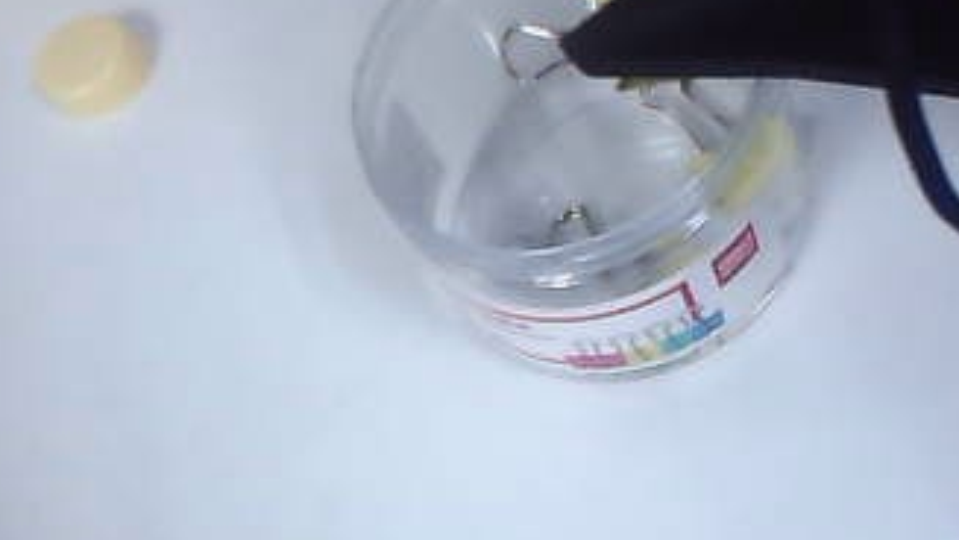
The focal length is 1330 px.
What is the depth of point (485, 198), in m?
0.371
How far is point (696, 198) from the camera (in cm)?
28.5
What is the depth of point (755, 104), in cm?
28.6
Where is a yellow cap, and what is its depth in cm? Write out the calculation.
Position in the image: (98, 60)
Edge pixels: (54, 104), (130, 27)
Span in pixels = √((130 − 54)² + (104 − 27)²) = 108 px
Actual span ≈ 3.4 cm
Depth = focal length × actual span ÷ span in pixels = 1330 × 3.4 ÷ 108 = 41.9 cm
